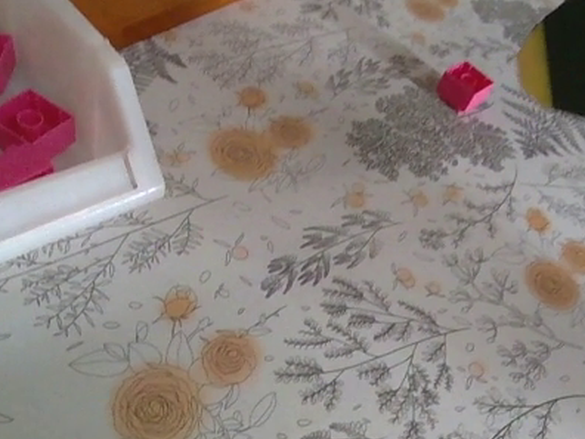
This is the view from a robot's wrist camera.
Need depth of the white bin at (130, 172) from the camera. 28.8cm
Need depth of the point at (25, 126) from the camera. 31.2cm
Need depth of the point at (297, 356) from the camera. 29.4cm
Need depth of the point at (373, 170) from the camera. 39.5cm
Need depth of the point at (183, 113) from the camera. 38.5cm
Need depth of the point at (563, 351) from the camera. 33.6cm
